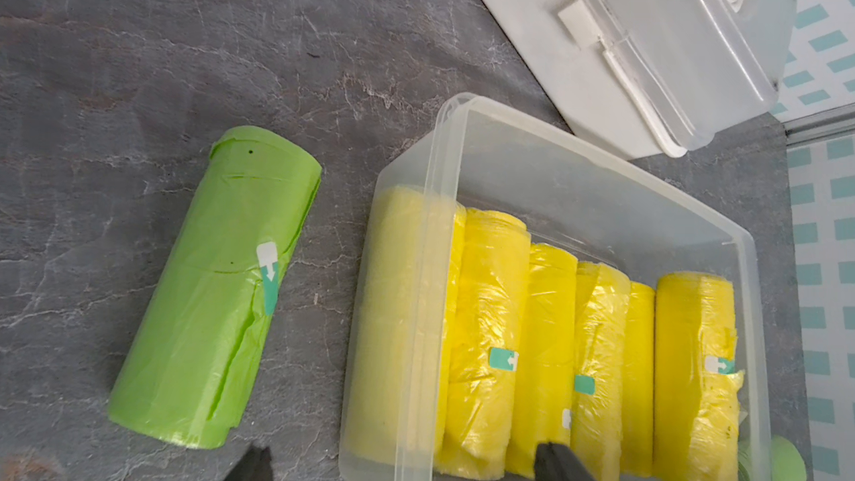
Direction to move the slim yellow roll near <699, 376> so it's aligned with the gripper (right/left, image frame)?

left

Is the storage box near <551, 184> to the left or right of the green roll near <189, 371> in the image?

right

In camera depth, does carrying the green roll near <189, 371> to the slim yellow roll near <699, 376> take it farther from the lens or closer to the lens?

farther

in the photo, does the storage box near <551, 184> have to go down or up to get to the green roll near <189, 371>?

down

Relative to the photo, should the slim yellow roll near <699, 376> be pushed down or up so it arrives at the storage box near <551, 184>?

up

